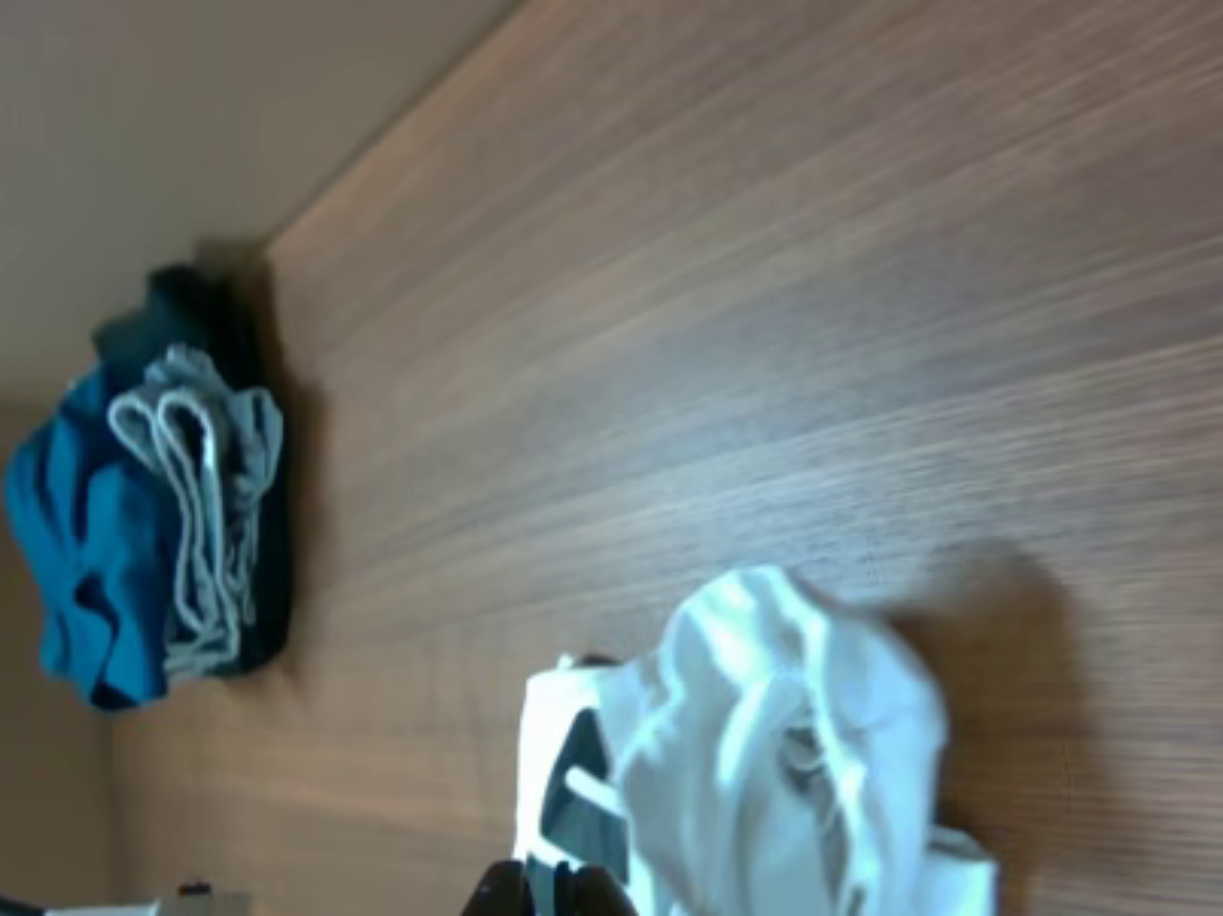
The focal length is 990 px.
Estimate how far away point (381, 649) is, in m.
0.555
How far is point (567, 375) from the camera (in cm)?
43.0
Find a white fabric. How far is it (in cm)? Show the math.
Pixel: (193, 427)
Edge pixels: (177, 347), (243, 628)
Apparent span = √((243 − 177)² + (628 − 347)²) = 289 px
True span ≈ 18.4 cm
Depth = focal length × true span / apparent span = 990 × 18.4 / 289 = 63.0 cm
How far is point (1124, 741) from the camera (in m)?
0.257
